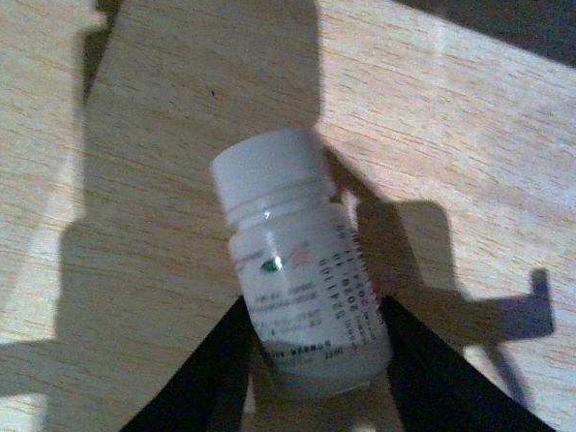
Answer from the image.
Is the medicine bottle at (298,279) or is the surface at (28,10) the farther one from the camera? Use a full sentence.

Looking at the medicine bottle at (298,279) and the surface at (28,10), the one further back is the surface at (28,10).

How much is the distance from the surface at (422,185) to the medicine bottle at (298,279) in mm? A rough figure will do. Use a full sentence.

The surface at (422,185) and the medicine bottle at (298,279) are 56 mm apart.

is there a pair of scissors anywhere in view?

No, there are no scissors in view.

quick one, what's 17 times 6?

It's 102.

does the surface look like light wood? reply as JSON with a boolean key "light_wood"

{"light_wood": true}

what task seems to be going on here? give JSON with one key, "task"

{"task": "picking up or placing a small white bottle with the gripper"}

